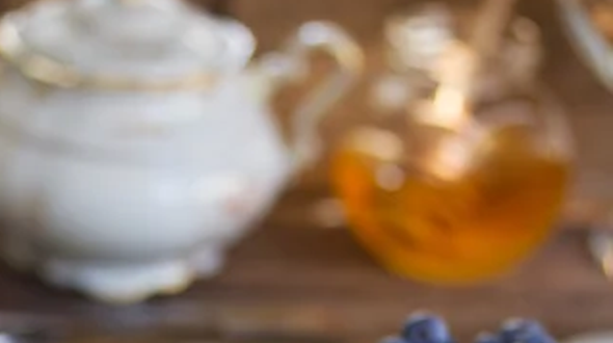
**Looking at this photo, what's the depth of the glass honey jar at 453,151?
(1) 57.5 cm
(2) 108.5 cm**
2

**what is distance of the point at 195,276 to the camera
(1) 162.0 cm
(2) 108.9 cm
(3) 240.9 cm**
2

**Need depth of the point at 280,299 from the camera.
(1) 22.7 cm
(2) 106.8 cm
(3) 63.8 cm
(4) 38.1 cm**
2

**What's the distance from my viewpoint to the point at 407,155?
(1) 72.1 cm
(2) 108.8 cm
(3) 164.2 cm**
2

**Guess how far the point at 27,301 is from the lens.
(1) 105.8 cm
(2) 52.0 cm
(3) 36.4 cm
(4) 74.1 cm**
1

**Give the 3D distance separating the point at 407,155 and the glass honey jar at 453,151. Report lengths in centimetres.**
1.9 cm

